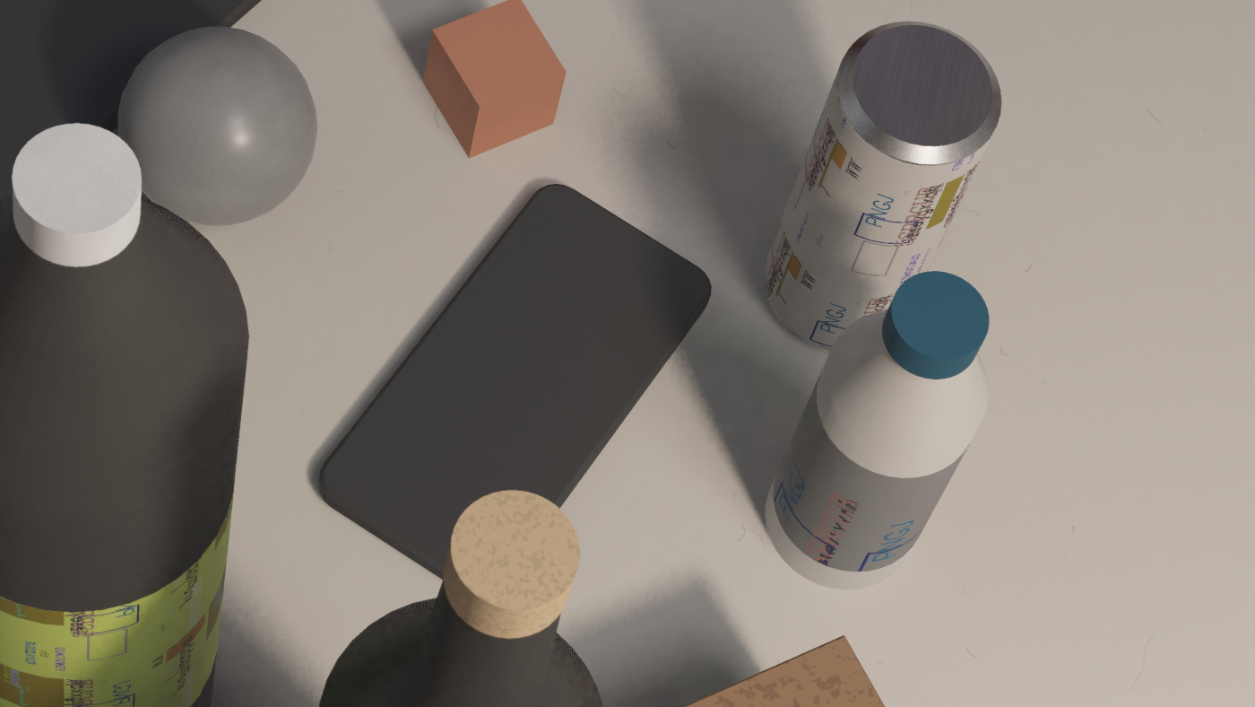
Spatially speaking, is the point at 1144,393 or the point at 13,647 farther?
the point at 1144,393

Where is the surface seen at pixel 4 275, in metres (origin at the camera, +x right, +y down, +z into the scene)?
(-0.150, -0.019, 0.798)

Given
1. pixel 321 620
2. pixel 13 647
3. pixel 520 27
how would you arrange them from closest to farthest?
pixel 13 647 → pixel 321 620 → pixel 520 27

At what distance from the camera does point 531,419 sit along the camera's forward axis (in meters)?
1.11

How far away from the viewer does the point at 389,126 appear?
3.807ft

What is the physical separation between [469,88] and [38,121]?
14.8 centimetres

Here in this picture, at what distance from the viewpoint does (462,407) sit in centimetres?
110.4

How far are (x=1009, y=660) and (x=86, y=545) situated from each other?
1.201 ft

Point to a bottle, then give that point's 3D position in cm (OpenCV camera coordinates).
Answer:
[881,434], at (7.8, 2.5, 101.1)

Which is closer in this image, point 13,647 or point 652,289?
point 13,647

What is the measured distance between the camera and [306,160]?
1.10 m

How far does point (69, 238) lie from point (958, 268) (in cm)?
46.7

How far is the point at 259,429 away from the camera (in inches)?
43.25

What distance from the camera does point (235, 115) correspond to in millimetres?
1079

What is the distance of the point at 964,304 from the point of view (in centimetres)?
99.1

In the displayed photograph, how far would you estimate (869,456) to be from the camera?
1020mm

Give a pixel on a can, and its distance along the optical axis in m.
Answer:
[880, 176], 1.042 m

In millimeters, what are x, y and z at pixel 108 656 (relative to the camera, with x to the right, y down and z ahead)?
(-145, 85, 925)

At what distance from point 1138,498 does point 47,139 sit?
48.4 centimetres
